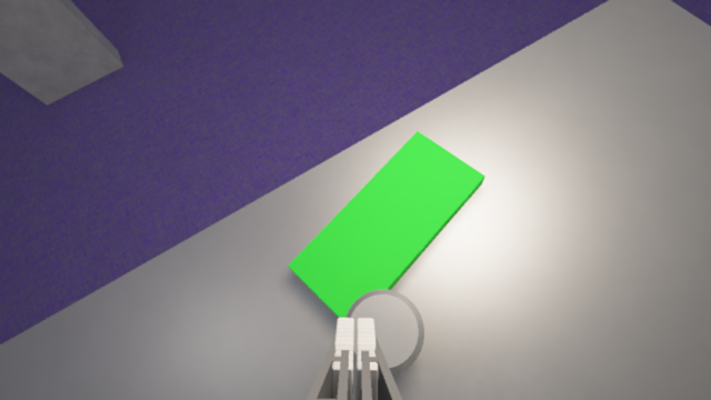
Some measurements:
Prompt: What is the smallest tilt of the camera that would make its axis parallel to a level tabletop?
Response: 65 degrees.

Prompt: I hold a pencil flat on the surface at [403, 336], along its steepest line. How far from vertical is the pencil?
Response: 90 degrees.

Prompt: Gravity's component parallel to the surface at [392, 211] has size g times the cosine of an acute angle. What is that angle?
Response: 90 degrees.

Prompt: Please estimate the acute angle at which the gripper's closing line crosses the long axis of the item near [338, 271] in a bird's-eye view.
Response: 48 degrees.

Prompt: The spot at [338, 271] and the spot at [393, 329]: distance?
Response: 5.5 inches.

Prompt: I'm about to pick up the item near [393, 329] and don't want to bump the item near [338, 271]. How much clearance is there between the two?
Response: 0.2 inches.

